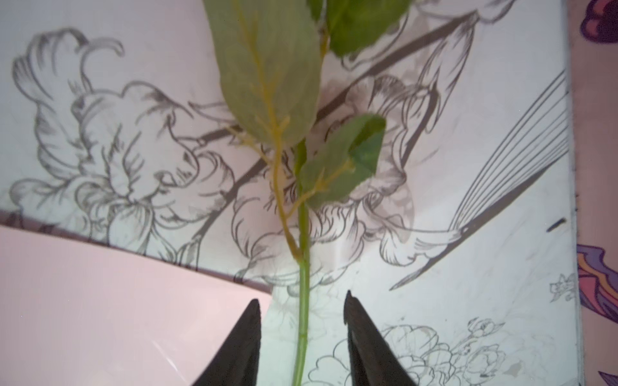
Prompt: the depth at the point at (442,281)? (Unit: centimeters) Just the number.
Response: 12.0

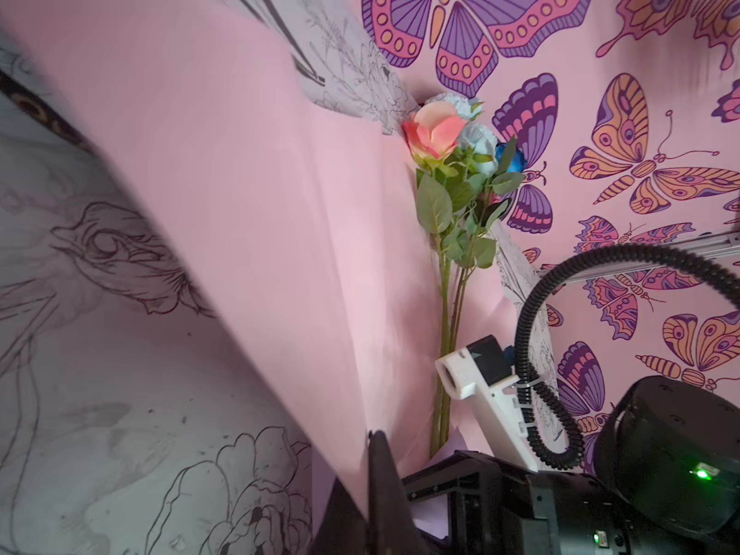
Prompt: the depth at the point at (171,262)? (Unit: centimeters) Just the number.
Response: 15.3

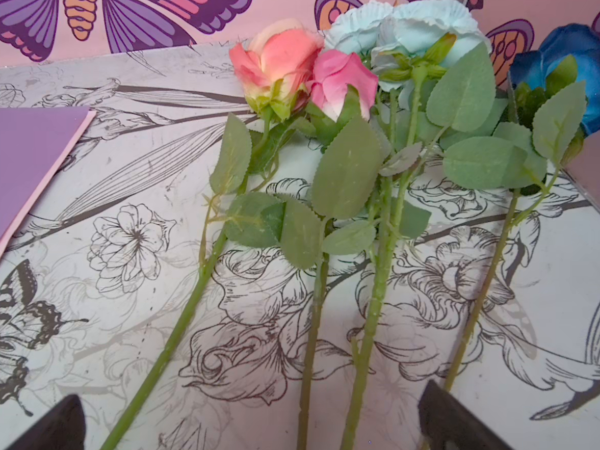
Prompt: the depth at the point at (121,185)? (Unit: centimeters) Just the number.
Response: 23.4

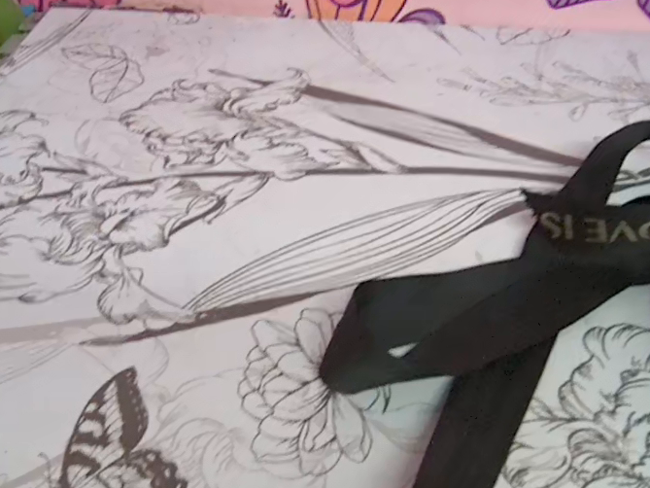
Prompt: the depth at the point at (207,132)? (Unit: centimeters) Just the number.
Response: 32.7

